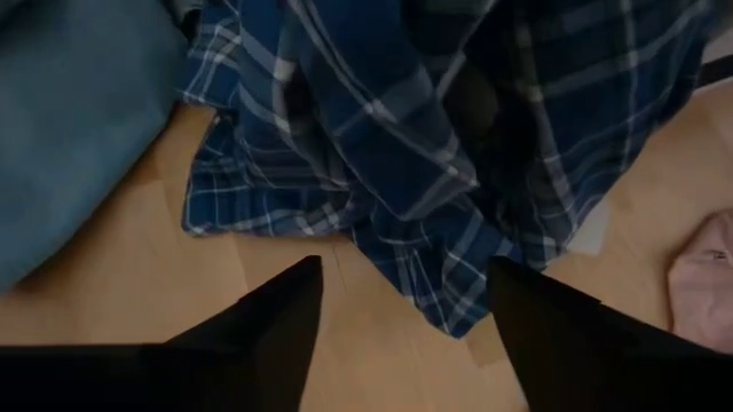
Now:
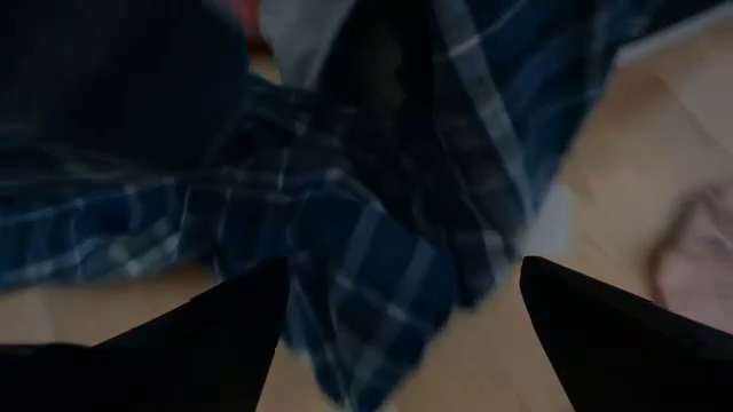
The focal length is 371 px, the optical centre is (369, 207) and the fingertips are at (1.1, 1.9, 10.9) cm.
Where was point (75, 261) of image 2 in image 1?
[266, 222]
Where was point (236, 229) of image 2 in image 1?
[381, 217]
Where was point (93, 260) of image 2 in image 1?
[282, 224]
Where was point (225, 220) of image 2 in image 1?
[375, 210]
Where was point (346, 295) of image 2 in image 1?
[455, 265]
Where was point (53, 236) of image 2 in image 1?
[252, 205]
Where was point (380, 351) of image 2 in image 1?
[471, 299]
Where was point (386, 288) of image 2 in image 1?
[480, 263]
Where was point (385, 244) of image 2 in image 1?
[479, 240]
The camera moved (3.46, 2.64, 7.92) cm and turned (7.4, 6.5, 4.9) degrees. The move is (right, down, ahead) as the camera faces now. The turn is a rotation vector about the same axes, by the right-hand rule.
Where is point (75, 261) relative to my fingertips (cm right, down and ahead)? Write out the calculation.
Match in image 1: (266, 222)
Lens distortion: small
Corrected for the turn = (266, 222) rotated by (-7.4, -6.5, -4.9) degrees = (221, 283)
Disparity in x = 221 - 75 = 146 px
Pixels from centre = 221 - 369 = -148 px
Depth = (focal length * move right - pixels from centre * move ahead) / disparity = (371 * 3.46 - (-148) * 7.92) / 146 = (1283.66 - (-1172.16)) / 146 = 2455.82 / 146 = 16.8 cm
Right of the camera: about -13.5 cm
Down from the camera: about 2.5 cm
Offset = (right, down, depth) - fingertips = (-13.5, 2.5, 16.8) - (1.1, 1.9, 10.9) = (-14.6, 0.6, 5.9) cm
Is that point where the fingertips would close? no
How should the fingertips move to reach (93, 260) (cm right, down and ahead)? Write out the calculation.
Match in image 1: (282, 224)
Lens distortion: small
Corrected for the turn = (282, 224) rotated by (-7.4, -6.5, -4.9) degrees = (238, 284)
Disparity in x = 238 - 93 = 145 px
Pixels from centre = 238 - 369 = -131 px
Depth = (focal length * move right - pixels from centre * move ahead) / disparity = (371 * 3.46 - (-131) * 7.92) / 145 = (1283.66 - (-1037.52)) / 145 = 2321.18 / 145 = 16.0 cm
Right of the camera: about -12.1 cm
Down from the camera: about 2.3 cm
Offset = (right, down, depth) - fingertips = (-12.1, 2.3, 16.0) - (1.1, 1.9, 10.9) = (-13.2, 0.4, 5.1) cm
Is that point where the fingertips would close? no
